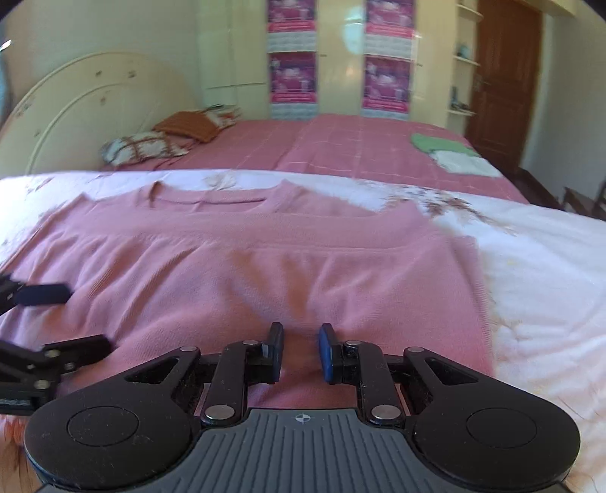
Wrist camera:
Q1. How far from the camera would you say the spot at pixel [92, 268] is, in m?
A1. About 0.2 meters

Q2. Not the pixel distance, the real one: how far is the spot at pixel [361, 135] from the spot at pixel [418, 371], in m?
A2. About 1.4 meters

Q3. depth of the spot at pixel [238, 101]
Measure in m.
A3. About 2.0 meters

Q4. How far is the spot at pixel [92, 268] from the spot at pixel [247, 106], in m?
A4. About 2.3 meters

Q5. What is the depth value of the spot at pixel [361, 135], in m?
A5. About 1.2 meters

